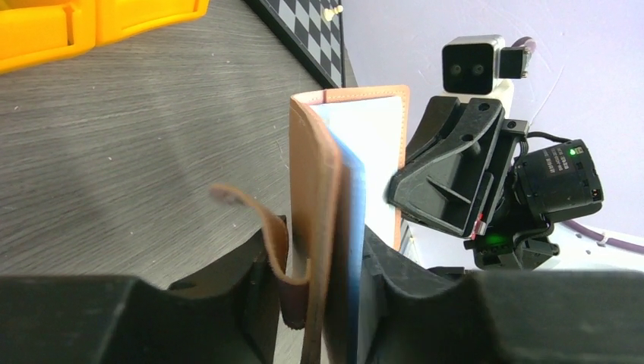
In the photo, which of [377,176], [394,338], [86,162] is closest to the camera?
[394,338]

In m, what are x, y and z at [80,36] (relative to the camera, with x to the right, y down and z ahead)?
(-0.137, -0.083, 0.185)

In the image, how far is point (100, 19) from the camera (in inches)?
7.43

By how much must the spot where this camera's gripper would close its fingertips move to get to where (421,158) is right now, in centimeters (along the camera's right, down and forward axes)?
(6.5, -3.4, 5.3)

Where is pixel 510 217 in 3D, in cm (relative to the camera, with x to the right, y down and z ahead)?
(18.3, 3.3, 31.6)

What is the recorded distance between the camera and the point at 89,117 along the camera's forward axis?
21.6 centimetres

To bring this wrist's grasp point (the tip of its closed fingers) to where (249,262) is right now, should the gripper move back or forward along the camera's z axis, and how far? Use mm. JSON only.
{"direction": "back", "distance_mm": 60}

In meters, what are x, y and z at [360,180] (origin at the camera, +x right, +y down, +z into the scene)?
(0.009, 0.000, 0.080)

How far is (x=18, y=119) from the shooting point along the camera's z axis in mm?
182

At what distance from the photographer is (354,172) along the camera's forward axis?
79mm

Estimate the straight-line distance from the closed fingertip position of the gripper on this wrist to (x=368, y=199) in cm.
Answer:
3.6

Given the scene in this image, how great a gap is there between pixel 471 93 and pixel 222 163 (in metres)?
0.231

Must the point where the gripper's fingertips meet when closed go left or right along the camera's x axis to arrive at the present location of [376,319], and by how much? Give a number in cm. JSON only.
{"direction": "right", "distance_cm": 1.7}

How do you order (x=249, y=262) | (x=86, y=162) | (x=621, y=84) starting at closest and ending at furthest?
1. (x=249, y=262)
2. (x=86, y=162)
3. (x=621, y=84)

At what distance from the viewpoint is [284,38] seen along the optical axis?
454 mm

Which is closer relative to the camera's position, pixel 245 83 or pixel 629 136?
pixel 245 83

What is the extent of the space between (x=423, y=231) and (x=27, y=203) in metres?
0.769

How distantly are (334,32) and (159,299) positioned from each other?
629mm

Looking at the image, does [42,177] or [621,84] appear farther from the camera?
[621,84]

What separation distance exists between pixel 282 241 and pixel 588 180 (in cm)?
26.2

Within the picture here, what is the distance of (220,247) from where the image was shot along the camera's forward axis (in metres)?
0.290

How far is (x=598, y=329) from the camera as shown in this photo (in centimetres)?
3.1

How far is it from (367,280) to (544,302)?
0.177 ft

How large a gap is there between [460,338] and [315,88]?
20.37 inches

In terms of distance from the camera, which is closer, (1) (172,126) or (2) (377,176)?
(2) (377,176)

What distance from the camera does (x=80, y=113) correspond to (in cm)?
21.1

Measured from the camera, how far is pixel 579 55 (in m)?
0.577
